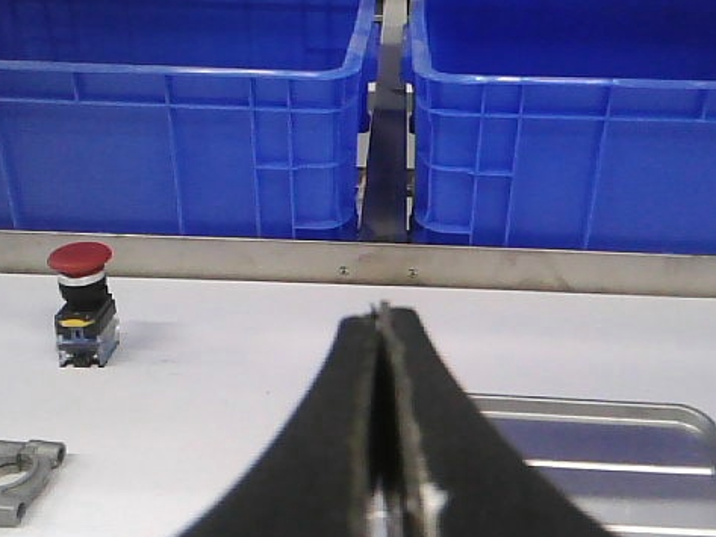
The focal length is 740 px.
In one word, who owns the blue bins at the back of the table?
Unknown
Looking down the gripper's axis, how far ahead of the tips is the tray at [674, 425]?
The approach-axis offset between the TCP and the tray at [674, 425] is 25.7 centimetres.
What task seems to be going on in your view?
I can't tell for sure, as my gripper isn't clearly holding anything, but the setup of a work surface with bins behind it suggests picking or sorting items.
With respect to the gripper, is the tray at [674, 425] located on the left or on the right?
To grasp the tray at [674, 425], the jaws have to slide right.
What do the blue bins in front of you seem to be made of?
They seem to be made of molded plastic.
